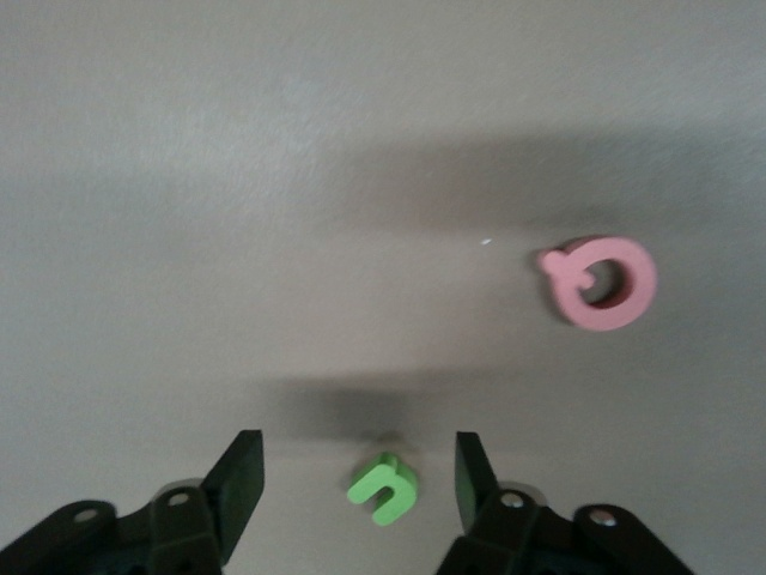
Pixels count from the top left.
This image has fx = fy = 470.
With the camera looking straight north, which compass direction, west or east, leads from the pink letter at pixel [601, 282] toward the small bright green letter at pixel [383, 483]?
west
To place a cup beside the small bright green letter at pixel [383, 483] on the side away from the pink letter at pixel [601, 282], should it go right or left of the small bright green letter at pixel [383, 483] in the image?
left
